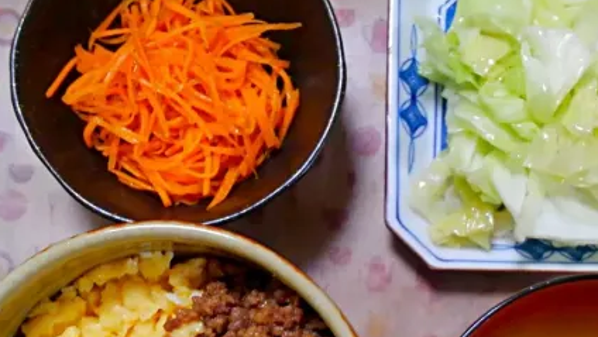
**So how far away from us is the shredded carrot in this picture?**
Approximately 0.371 meters.

**i need the depth for the chopped cabbage**
0.384 meters, roughly.

